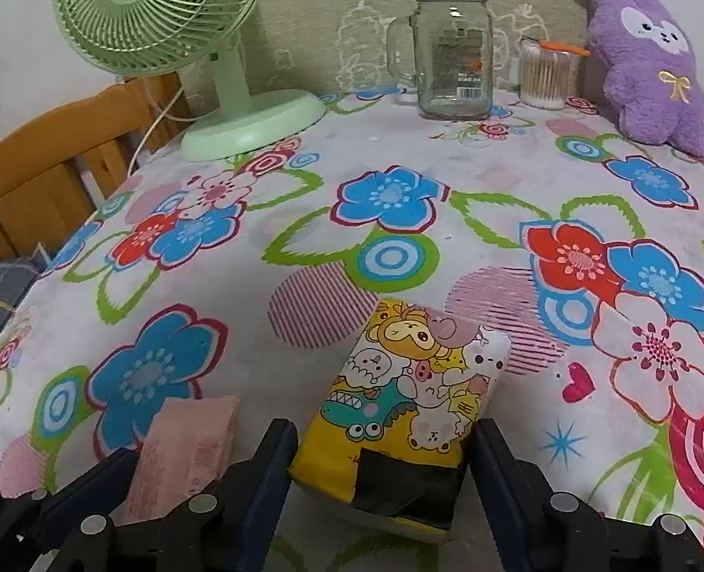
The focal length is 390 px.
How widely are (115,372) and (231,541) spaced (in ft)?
0.489

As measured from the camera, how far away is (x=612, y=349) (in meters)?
0.137

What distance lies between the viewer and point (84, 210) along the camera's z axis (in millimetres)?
633

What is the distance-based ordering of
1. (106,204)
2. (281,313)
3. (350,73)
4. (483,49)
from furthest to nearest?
(350,73), (106,204), (483,49), (281,313)

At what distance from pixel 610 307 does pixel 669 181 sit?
0.193 m

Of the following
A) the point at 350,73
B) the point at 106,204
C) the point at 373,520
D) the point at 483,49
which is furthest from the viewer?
the point at 350,73

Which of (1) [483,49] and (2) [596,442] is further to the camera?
(1) [483,49]

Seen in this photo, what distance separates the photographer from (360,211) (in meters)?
0.240

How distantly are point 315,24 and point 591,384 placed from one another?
19.40 inches

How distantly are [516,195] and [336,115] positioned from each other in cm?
24.2

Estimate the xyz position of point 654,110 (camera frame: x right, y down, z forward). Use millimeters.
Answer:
(289, -187, 266)

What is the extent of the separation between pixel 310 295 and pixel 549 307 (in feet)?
0.374

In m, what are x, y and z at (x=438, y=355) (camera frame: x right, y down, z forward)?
(0.028, 0.022, 0.121)

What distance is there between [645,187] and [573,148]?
74mm

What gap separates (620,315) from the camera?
0.487 feet

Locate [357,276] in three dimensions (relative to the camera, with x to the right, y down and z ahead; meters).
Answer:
(0.003, -0.005, 0.194)

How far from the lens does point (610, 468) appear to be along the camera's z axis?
0.335ft

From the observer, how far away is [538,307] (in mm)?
161

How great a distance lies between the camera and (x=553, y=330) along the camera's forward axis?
15.1 centimetres

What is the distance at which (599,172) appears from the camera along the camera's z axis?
0.248 m

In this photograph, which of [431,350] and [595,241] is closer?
[431,350]

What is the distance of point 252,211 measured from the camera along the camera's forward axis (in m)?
0.263

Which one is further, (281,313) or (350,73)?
(350,73)
